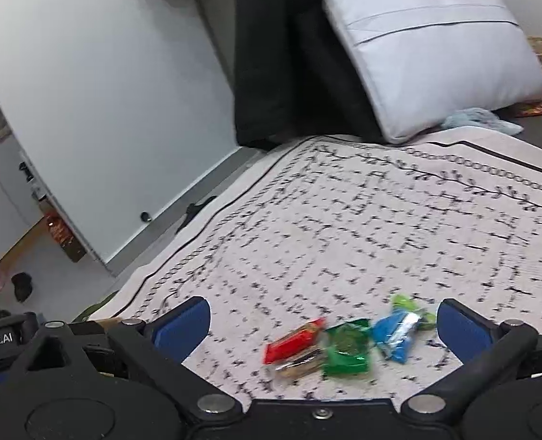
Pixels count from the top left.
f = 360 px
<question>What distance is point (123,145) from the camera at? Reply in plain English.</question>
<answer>That's 51.3 inches.</answer>
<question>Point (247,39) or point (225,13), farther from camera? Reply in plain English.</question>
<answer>My answer is point (225,13).</answer>
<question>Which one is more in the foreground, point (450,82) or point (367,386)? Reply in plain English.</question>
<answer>Point (367,386) sits closer.</answer>
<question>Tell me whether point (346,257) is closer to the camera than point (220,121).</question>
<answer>yes</answer>
